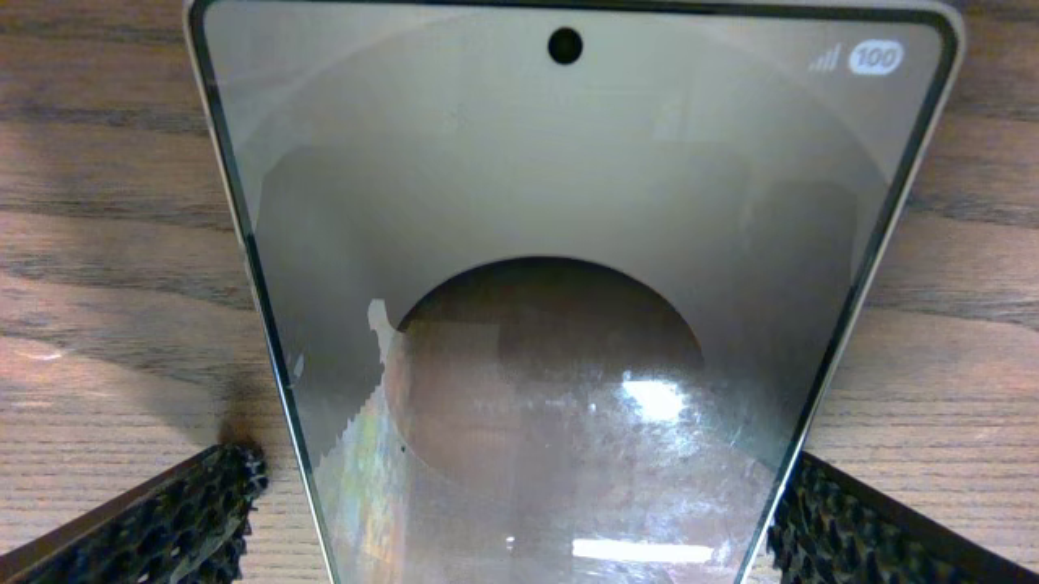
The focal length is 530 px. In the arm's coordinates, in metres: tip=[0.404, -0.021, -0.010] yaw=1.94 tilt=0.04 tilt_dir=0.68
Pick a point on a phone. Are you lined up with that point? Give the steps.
Phone: pixel (569, 192)
Where the gripper would land: (518, 479)
Gap right in the image ≈ 0.005 m
Gap up in the image ≈ 0.056 m
Image right, in the arm's axes = (cos(yaw), sin(yaw)) = (cos(1.94), sin(1.94)) = (-0.361, 0.933)
Image up, in the arm's axes = (-sin(yaw), cos(yaw)) = (-0.933, -0.361)
Move = gap right × image right + gap up × image up = 0.005 × (-0.361, 0.933) + 0.056 × (-0.933, -0.361) = (-0.054, -0.016) m
Goal = tip + move = (0.404, -0.021) + (-0.054, -0.016) = (0.350, -0.037) m
Length of the move = √((-0.054)² + (-0.016)²) = 0.056 m
Lined up (within 0.02 m)? 0.056 ≥ 0.02, so no
